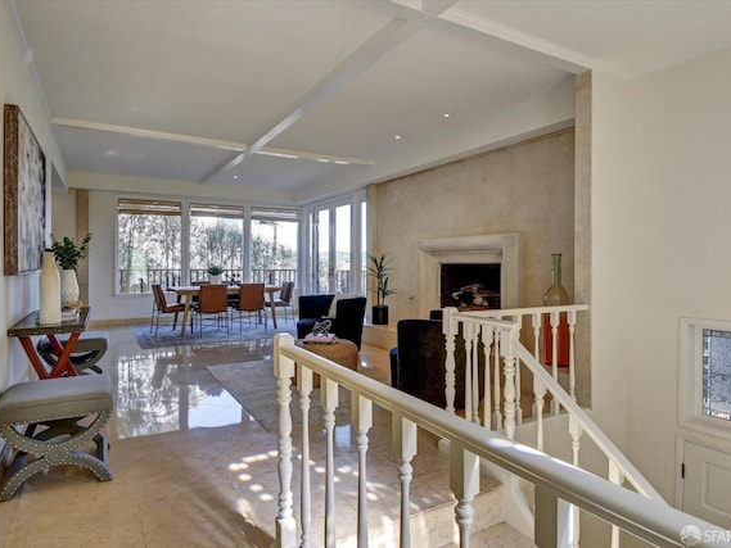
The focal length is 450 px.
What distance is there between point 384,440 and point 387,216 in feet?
14.2

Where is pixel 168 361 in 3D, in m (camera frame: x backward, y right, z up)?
(-5.26, -2.34, -1.04)

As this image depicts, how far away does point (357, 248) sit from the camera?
297 inches

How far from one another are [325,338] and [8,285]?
2327mm

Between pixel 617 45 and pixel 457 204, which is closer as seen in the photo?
pixel 617 45

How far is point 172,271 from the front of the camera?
874cm

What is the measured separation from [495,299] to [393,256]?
5.91 feet

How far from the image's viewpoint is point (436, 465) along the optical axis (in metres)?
2.63

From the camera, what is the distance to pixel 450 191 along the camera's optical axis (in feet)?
18.2

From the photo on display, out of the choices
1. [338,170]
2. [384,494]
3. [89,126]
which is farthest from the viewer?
[338,170]

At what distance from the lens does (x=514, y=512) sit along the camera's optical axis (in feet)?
7.93

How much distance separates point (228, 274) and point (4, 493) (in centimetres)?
720

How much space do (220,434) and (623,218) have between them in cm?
344

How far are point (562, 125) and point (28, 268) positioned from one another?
14.3 feet

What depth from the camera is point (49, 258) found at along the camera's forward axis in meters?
2.84

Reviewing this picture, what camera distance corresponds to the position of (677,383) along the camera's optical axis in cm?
330

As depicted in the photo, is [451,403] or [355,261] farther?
[355,261]

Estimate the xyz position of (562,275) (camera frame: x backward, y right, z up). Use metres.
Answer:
(-4.22, 1.84, -0.01)

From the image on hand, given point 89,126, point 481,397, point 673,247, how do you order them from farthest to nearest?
point 89,126
point 481,397
point 673,247

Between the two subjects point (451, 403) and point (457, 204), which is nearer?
point (451, 403)

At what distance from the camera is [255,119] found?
472 cm

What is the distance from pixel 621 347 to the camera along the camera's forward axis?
3.59m

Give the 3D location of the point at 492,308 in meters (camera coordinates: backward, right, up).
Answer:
(-5.34, 1.51, -0.41)
